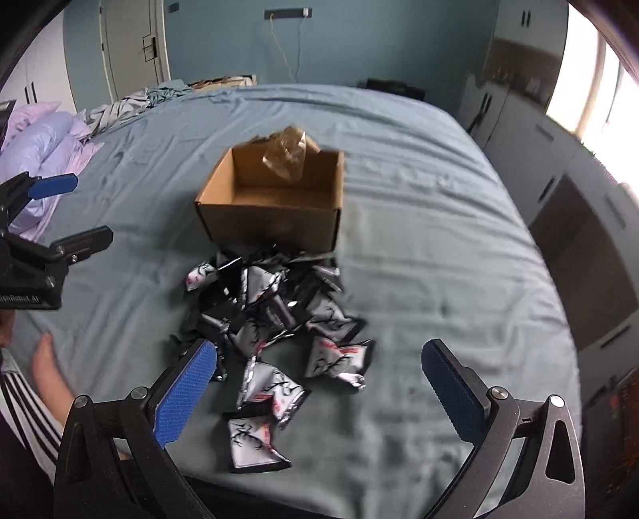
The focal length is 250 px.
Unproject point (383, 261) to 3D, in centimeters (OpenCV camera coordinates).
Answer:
(8.8, -1.3, 32.6)

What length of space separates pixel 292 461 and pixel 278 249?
252 millimetres

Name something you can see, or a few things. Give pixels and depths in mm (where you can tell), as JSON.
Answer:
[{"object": "crumpled clear plastic bag", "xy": [288, 156]}, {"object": "open brown cardboard box", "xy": [276, 200]}, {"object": "bed", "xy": [439, 260], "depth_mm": 328}]

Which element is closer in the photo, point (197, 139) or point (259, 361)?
point (259, 361)

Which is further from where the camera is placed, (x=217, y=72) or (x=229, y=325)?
(x=217, y=72)

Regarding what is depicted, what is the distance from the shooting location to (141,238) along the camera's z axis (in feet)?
1.08

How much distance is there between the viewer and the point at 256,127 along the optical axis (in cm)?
55.0

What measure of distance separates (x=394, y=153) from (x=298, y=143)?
271mm

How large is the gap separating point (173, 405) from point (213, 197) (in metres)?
0.30

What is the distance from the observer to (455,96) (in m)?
1.34

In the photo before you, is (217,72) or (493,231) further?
(217,72)

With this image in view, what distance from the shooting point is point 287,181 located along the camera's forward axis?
1.204 feet

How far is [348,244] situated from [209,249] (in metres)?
0.20

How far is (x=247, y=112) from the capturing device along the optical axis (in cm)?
62.6

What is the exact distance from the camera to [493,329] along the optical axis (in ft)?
0.86

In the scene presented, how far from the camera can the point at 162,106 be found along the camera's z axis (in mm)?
763

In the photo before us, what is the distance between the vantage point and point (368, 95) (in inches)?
31.09

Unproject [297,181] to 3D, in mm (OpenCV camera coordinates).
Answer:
(-33, -141, 370)
